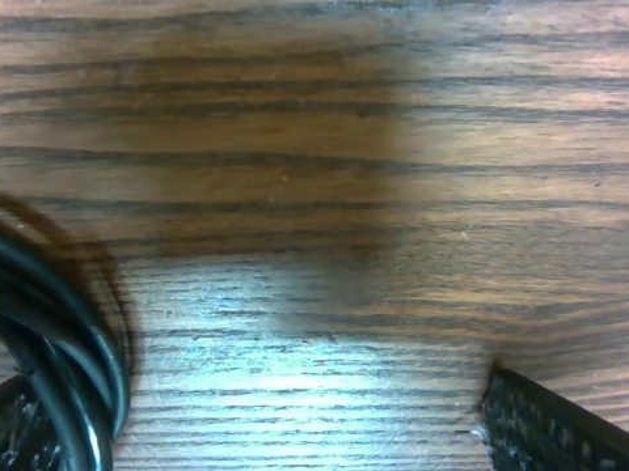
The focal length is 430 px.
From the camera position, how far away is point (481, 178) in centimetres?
8.2

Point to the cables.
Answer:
[38, 308]

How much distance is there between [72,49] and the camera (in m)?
0.07

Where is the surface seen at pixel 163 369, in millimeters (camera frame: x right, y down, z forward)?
(-34, 30, 94)

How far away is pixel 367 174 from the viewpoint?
80mm

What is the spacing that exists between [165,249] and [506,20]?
73mm

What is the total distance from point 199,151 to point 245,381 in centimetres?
5.3

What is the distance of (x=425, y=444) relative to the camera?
105 millimetres

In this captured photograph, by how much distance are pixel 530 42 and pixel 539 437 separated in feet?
0.23

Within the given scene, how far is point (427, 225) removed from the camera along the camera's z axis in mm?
85

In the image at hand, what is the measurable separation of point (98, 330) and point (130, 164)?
1.42 inches

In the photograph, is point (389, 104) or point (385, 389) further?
point (385, 389)

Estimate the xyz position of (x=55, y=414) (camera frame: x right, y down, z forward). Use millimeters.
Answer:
(-53, 37, 82)

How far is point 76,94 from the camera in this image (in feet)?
0.23

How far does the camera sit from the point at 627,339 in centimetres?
9.7

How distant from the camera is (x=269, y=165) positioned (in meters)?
0.08
